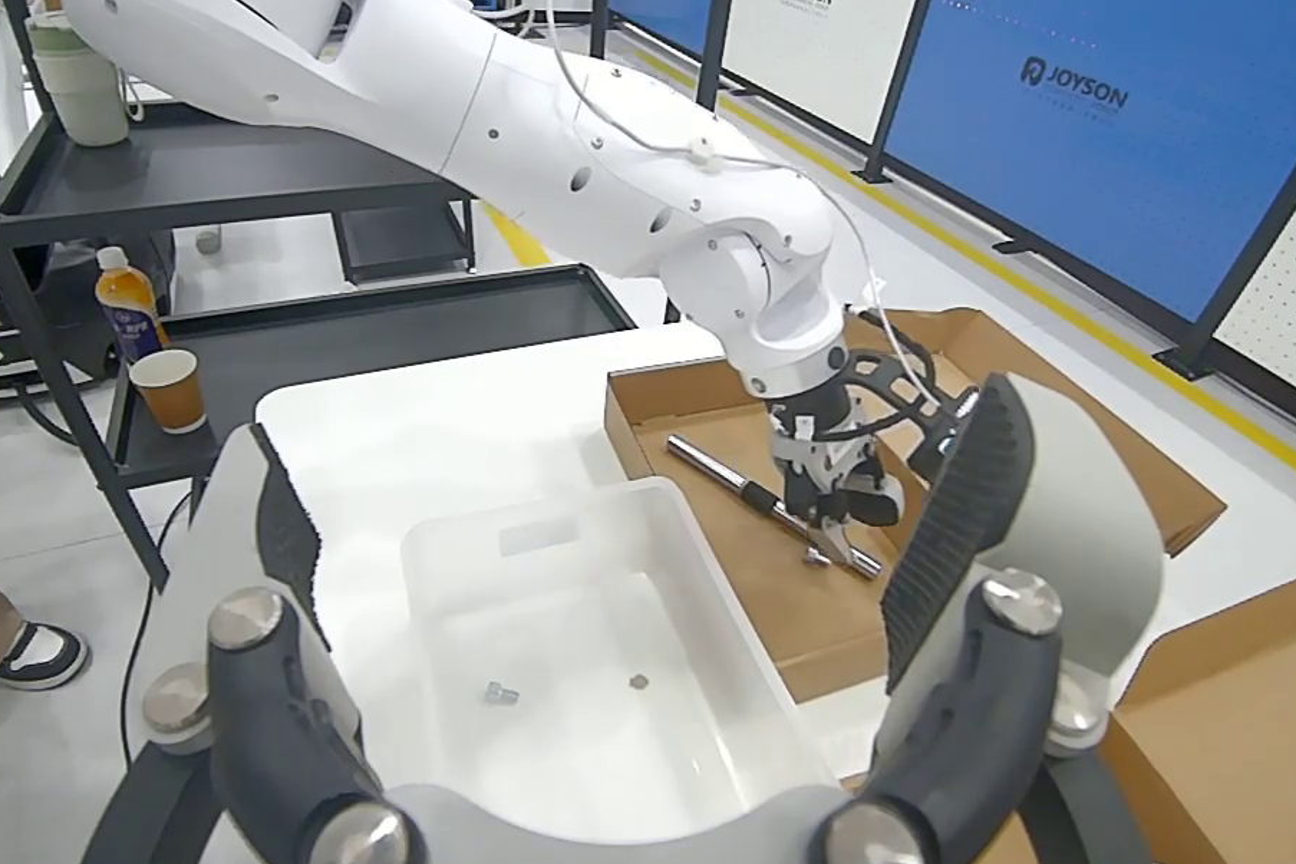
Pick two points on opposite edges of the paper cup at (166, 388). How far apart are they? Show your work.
Physical span ≈ 9.7 cm
Endpoints: (160, 350), (173, 432)
Span in pixels = √((173 - 160)² + (432 - 350)²) = 83 px
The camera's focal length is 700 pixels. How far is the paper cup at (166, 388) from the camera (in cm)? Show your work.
Distance = focal length · physical span / span in pixels = 700 · 9.7 / 83 = 81.8 cm
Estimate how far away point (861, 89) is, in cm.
254.5
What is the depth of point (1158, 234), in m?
1.797
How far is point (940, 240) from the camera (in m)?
2.211
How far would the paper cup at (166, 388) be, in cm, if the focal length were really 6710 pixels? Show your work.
Distance = focal length · physical span / span in pixels = 6710 · 9.7 / 83 = 784.2 cm
